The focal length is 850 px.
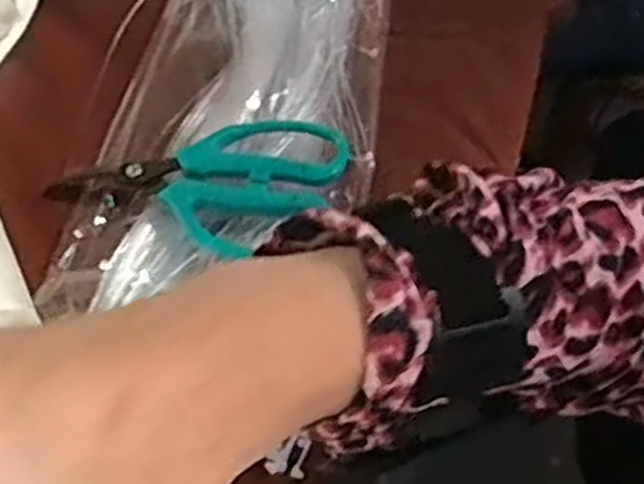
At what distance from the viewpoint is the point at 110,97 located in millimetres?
480

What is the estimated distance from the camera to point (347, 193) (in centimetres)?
42.2

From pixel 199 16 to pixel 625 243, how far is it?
1.076 ft

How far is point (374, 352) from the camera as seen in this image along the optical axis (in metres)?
0.221

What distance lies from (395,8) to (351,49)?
0.156 ft

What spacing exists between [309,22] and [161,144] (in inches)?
4.50

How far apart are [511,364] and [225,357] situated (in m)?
0.094

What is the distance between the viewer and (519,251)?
25.0cm

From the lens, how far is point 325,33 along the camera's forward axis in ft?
1.589

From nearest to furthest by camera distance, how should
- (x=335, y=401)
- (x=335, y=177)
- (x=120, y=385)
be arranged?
1. (x=120, y=385)
2. (x=335, y=401)
3. (x=335, y=177)

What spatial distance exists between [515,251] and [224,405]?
9.9 centimetres

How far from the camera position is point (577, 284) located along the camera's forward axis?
0.255 meters

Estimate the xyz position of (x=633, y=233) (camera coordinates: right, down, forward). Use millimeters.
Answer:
(99, -3, 266)

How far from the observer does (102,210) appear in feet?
1.416

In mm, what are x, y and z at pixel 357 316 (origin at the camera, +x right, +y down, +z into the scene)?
(10, 19, 225)

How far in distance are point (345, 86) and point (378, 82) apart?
0.018 meters

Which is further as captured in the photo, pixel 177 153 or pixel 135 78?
pixel 135 78

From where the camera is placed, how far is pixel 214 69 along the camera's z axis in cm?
48.0

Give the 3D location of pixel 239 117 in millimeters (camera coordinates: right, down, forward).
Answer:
(-43, -66, 454)

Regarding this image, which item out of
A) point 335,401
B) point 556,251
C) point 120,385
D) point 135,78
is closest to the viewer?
point 120,385

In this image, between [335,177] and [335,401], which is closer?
[335,401]

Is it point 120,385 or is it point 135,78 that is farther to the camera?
point 135,78

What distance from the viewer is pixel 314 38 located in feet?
1.588
